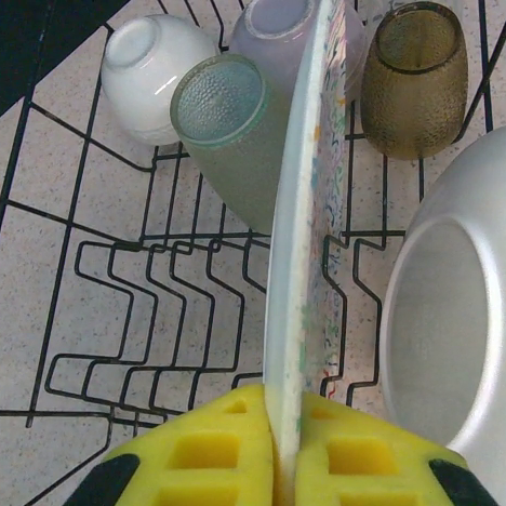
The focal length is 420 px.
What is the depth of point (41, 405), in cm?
37.6
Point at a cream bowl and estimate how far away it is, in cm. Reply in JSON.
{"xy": [154, 60], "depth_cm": 32.7}
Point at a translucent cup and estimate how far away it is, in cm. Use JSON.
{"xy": [229, 119], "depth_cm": 22.1}
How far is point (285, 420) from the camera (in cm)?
6.5
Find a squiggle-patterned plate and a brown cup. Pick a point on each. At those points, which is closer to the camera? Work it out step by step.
Squiggle-patterned plate: at (305, 215), depth ≈ 6.7 cm
Brown cup: at (414, 77), depth ≈ 23.8 cm
Comparison: 6.7 < 23.8
Closer to the camera: squiggle-patterned plate
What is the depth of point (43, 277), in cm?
41.4
